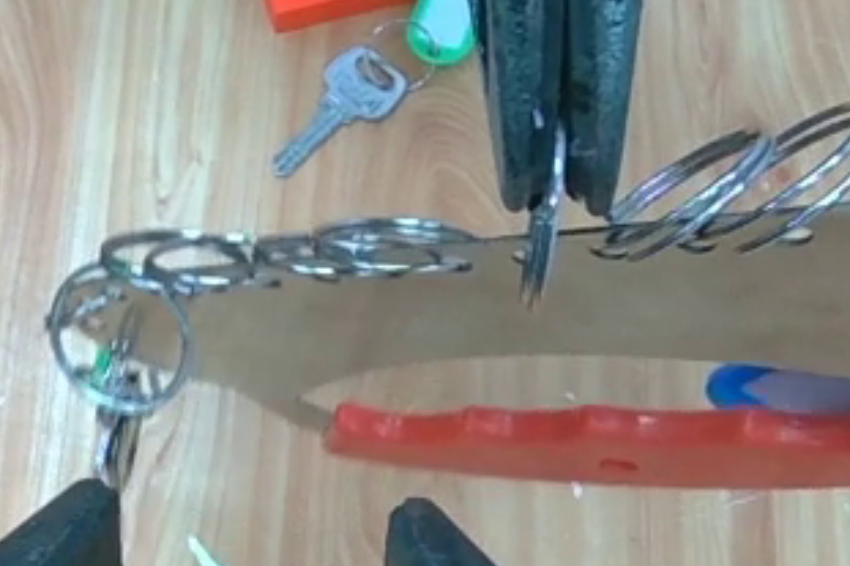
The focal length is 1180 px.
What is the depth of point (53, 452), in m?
0.346
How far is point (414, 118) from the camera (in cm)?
37.8
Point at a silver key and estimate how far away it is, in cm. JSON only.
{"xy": [370, 83], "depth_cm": 37.8}
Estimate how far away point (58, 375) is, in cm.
35.1
